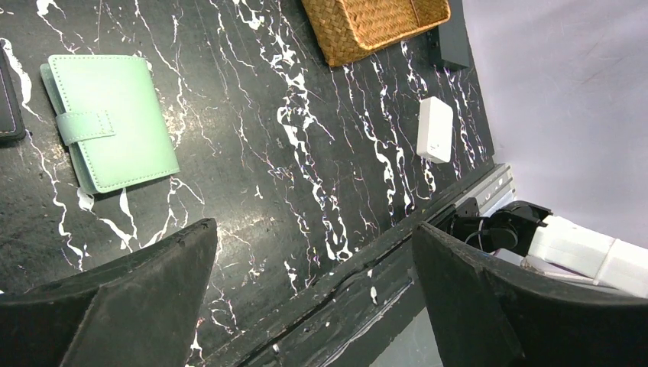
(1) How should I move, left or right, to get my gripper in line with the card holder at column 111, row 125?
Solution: It's left for the card holder at column 111, row 125.
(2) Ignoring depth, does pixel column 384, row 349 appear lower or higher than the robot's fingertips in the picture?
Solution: Pixel column 384, row 349 is lower in the picture.
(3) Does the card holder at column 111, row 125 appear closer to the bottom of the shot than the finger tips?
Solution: No.
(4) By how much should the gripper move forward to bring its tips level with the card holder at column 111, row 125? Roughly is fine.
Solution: Around 0.12 meters to go.
